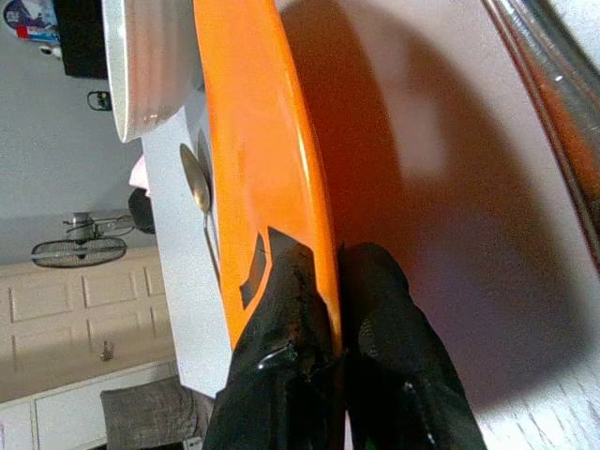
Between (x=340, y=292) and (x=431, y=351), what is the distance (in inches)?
0.73

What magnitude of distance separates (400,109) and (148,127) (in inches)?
8.80

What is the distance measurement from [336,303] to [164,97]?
231mm

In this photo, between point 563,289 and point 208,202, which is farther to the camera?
point 208,202

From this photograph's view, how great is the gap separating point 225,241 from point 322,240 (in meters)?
0.17

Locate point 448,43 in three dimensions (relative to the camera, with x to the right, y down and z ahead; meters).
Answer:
(0.037, -0.045, 0.095)

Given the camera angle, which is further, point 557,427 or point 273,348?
point 557,427

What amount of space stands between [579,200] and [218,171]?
0.19m

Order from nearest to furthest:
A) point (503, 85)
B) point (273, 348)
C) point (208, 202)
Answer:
point (273, 348) < point (503, 85) < point (208, 202)

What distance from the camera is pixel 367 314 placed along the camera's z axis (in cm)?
6.5

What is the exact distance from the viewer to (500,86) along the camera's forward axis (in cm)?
8.6

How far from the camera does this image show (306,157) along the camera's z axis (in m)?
0.07

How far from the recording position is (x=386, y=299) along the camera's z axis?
0.07 m

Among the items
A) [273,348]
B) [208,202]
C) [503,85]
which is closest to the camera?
[273,348]

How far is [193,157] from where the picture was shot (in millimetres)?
340

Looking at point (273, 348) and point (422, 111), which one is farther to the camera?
point (422, 111)

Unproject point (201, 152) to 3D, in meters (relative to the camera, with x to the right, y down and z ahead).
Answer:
(-0.091, -0.064, 0.350)

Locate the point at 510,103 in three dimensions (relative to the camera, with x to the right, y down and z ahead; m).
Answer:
(0.047, -0.027, 0.085)

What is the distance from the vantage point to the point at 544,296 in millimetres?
85

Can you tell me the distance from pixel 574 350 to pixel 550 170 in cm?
4.0

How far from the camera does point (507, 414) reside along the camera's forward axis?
0.10m

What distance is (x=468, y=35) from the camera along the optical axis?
91 mm

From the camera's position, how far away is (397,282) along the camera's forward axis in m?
0.07
